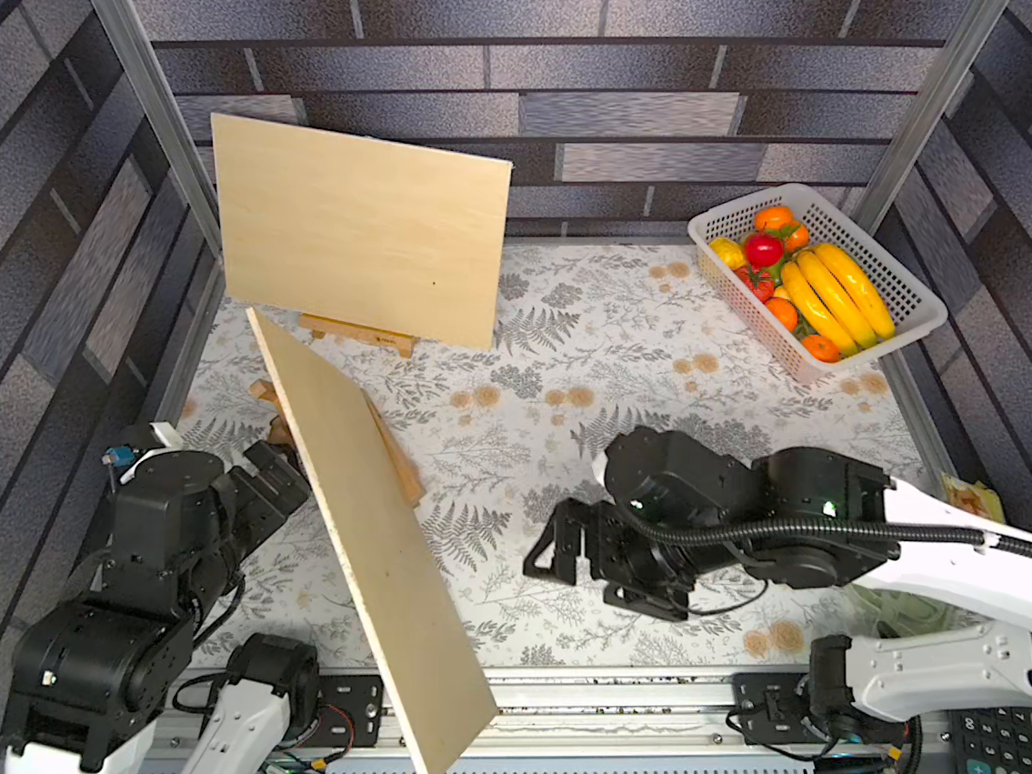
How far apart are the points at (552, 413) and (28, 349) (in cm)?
68.0
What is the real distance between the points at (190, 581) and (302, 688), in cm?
29.2
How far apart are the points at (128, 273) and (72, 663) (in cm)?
70.9
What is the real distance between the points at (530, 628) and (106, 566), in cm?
53.7
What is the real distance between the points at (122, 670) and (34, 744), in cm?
6.5
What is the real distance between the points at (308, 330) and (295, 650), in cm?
52.3
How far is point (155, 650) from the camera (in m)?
0.399
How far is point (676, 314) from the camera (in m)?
1.135
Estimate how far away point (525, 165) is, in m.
1.154
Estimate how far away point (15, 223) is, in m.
0.739
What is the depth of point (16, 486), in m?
0.750
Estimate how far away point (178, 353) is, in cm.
113.5
